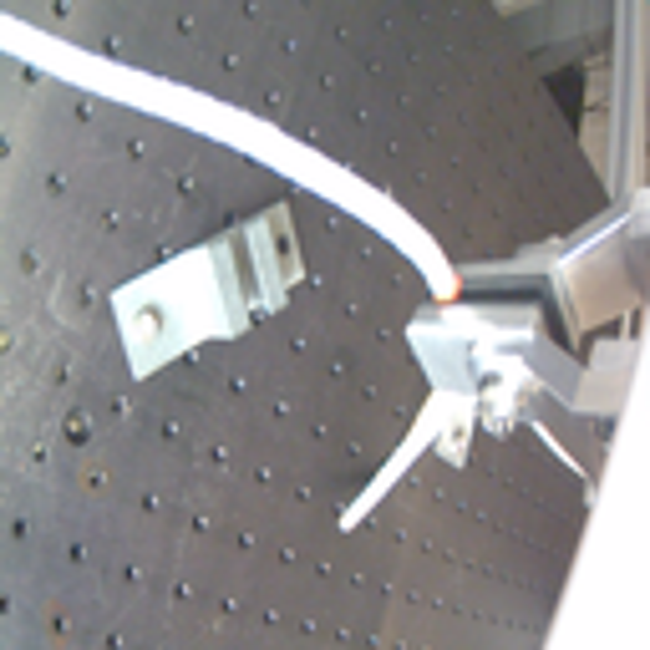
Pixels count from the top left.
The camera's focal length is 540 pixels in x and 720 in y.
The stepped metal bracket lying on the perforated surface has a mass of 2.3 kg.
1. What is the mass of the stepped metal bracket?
The stepped metal bracket has a mass of 2.3 kg.
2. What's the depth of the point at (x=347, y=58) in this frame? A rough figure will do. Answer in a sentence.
Its depth is about 11 inches.
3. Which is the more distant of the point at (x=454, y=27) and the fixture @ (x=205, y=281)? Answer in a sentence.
The point at (x=454, y=27) is more distant.
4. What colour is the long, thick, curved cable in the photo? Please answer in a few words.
It is white.
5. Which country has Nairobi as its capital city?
Nairobi is the capital city of Kenya.
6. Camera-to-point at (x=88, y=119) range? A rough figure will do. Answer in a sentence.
Its depth is about 8 inches.
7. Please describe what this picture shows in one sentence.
The picture shows a dark perforated metal surface with a stepped metal bracket on it, a thick white cable curving across the view, and a metal assembly on the right.
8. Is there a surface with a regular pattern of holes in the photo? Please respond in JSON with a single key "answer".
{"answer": "yes"}
